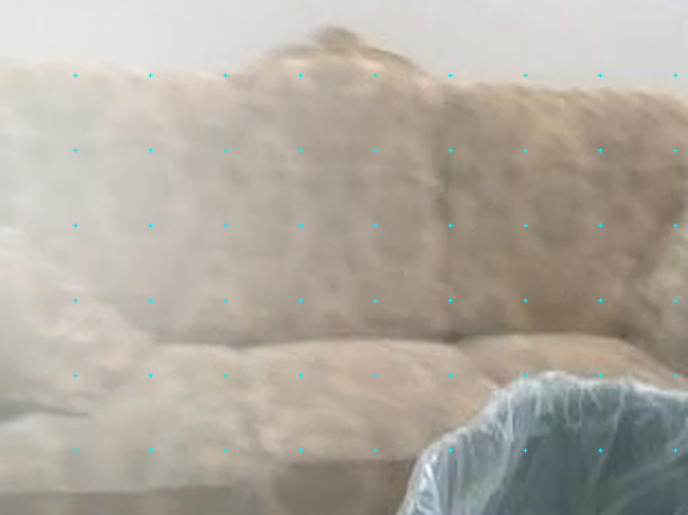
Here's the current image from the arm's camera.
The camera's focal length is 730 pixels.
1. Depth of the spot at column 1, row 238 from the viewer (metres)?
Judging by eye, the spot at column 1, row 238 is 1.63m from the camera.
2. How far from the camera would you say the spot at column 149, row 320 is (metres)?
The scene depth at the spot at column 149, row 320 is 1.81m.
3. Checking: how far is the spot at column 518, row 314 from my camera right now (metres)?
The spot at column 518, row 314 sits 1.98m from the camera.
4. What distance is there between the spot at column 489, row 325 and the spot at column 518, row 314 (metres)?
The real-world distance between the spot at column 489, row 325 and the spot at column 518, row 314 is approximately 0.08m.
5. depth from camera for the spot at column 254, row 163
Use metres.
Relative to the camera, the spot at column 254, row 163 sits at a depth of 1.91m.
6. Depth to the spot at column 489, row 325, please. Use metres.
The distance between the camera and the spot at column 489, row 325 comes out to 1.97m.
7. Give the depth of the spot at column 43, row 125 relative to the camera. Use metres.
In this image, the depth of the spot at column 43, row 125 is roughly 1.79m.
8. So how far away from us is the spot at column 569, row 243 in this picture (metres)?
The range from the camera to the spot at column 569, row 243 is 2.00m.
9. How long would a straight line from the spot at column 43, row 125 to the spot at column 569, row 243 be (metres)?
The distance separating the spot at column 43, row 125 and the spot at column 569, row 243 is roughly 1.38m.
